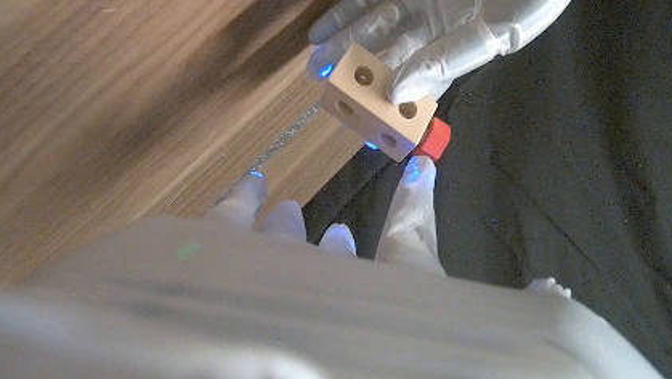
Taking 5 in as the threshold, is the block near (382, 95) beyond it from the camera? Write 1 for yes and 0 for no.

1

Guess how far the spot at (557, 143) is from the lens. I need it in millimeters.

~654 mm

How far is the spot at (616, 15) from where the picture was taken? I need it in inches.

~27.9 in

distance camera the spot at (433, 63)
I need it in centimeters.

~21.3 cm

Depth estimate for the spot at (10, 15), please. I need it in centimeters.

~15.4 cm

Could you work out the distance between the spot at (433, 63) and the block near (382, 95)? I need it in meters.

~0.036 m

